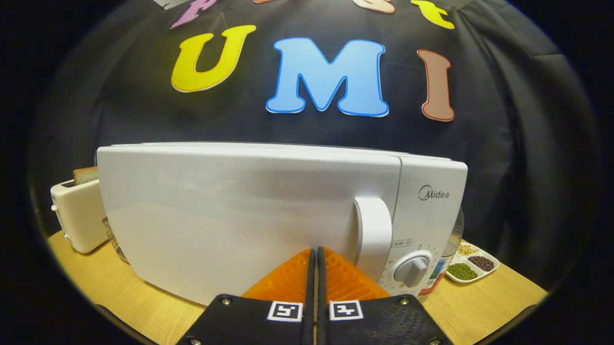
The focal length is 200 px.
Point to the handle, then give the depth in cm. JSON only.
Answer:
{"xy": [375, 236], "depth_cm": 10.7}

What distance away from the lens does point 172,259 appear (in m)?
0.140

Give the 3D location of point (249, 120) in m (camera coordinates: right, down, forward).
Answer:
(-0.157, -0.162, 0.501)

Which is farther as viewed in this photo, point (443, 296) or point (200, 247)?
point (443, 296)

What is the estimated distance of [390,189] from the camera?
12.4cm

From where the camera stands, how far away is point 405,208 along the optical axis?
12.6 cm

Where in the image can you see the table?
[127,298]

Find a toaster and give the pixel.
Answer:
[79, 212]

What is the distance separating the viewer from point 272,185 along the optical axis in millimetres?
126

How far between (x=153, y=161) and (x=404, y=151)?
0.551 metres

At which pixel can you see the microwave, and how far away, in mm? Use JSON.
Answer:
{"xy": [264, 215], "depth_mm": 130}

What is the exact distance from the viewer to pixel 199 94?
0.490 metres

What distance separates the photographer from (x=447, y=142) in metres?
0.488

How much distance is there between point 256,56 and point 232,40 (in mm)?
142

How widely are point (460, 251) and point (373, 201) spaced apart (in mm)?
376

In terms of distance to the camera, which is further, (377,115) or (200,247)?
(377,115)

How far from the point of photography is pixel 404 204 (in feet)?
0.411

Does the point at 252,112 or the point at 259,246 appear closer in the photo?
the point at 259,246

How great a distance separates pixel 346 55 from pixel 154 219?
0.594 metres

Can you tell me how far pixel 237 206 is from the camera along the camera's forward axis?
129 millimetres

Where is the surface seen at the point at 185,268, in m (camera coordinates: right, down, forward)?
(-0.121, 0.106, 0.141)
